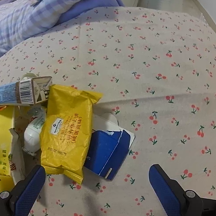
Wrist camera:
distance from camera to the point at (45, 155): 0.14 m.
distance from camera to the torn blue box at (108, 152): 0.16 m.
distance from camera to the yellow biscuit wrapper at (65, 132): 0.16 m.
